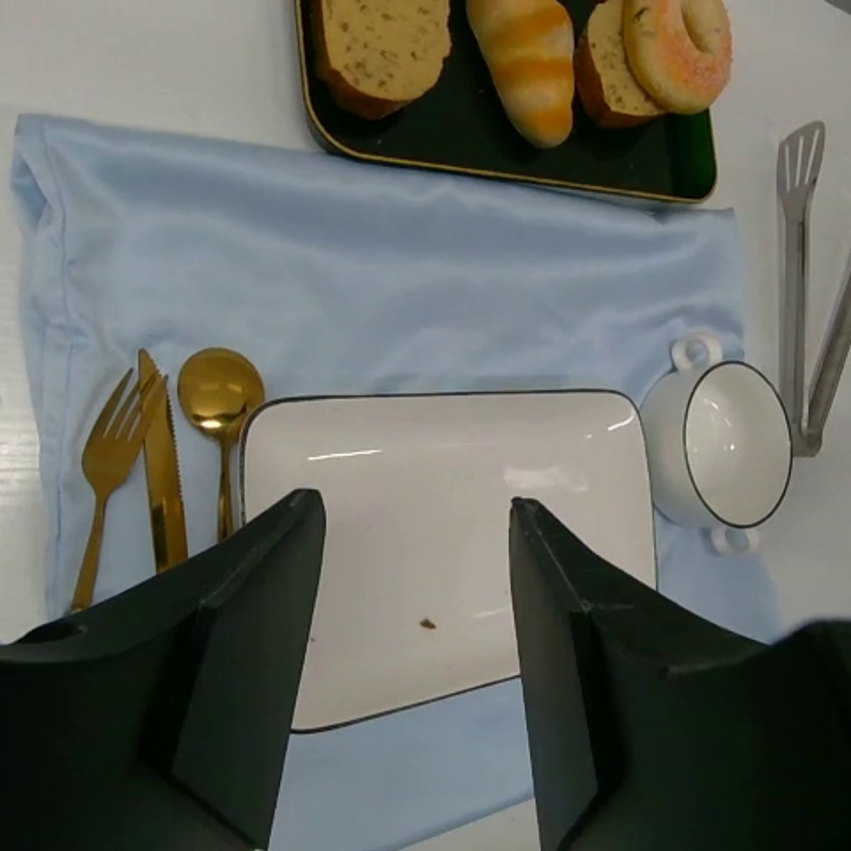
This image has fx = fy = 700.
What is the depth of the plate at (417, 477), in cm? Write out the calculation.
True size ≈ 16.0 cm
Edge pixels: (425, 396), (492, 680)
Size in pixels = sqrt((492 - 425)^2 + (680 - 396)^2) = 292 px
Distance from the camera = focal length * true size / size in pixels = 700 * 16.0 / 292 = 38.4 cm
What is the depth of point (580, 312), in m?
0.440
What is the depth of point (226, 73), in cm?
34.6
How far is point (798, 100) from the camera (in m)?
0.601
